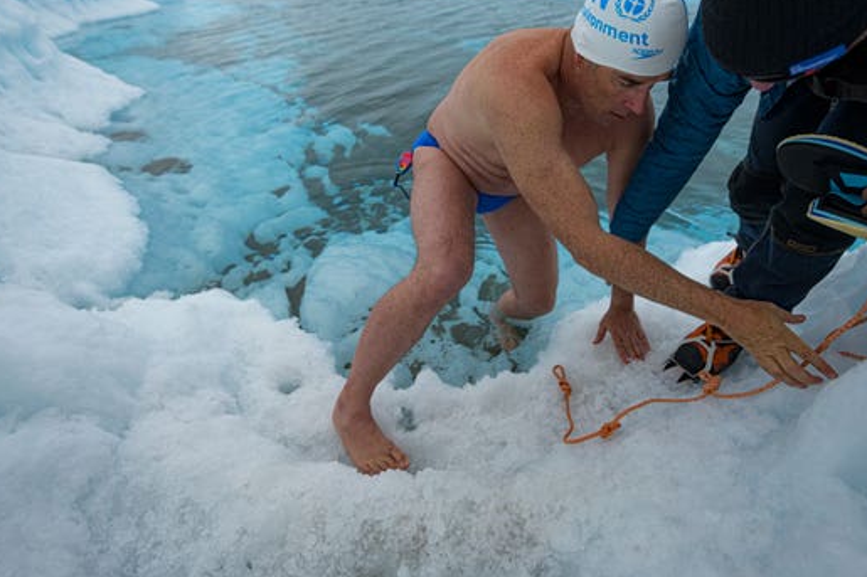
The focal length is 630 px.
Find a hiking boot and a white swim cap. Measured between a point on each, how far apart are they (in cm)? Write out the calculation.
Hiking boot: at (704, 352), depth ≈ 150.0 cm
White swim cap: at (633, 21), depth ≈ 137.4 cm
Gap across the image ≈ 77.9 cm
Depth gap = 150.0 − 137.4 = 12.6 cm
Distance = √(gap across the image² + depth gap²) = √(77.9² + 12.6²) = 78.9 cm
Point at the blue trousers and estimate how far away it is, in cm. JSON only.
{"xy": [785, 204], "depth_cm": 131.7}
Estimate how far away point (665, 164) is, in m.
1.51
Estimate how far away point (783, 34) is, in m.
0.90
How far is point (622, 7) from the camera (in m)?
1.37
